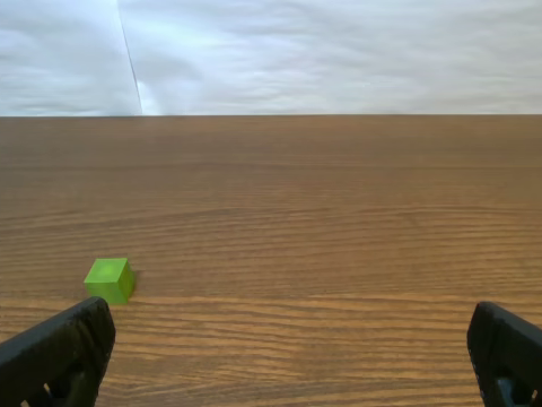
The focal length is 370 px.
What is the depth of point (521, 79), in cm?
58.4
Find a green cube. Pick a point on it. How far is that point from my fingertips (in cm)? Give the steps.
Where the fingertips would meet: pixel (289, 321), depth ≈ 9.9 cm
Green cube: pixel (110, 280), depth ≈ 28.7 cm
Forward = object depth − fingertip depth = 28.7 − 9.9 = 18.8 cm
Right of the fingertips ≈ -13.9 cm
Down from the fingertips ≈ 2.7 cm
Distance = √(forward² + right² + down²) = √(18.8² + (-13.9)² + 2.7²) = 23.5 cm
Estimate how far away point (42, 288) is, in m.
0.315
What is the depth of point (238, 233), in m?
0.372
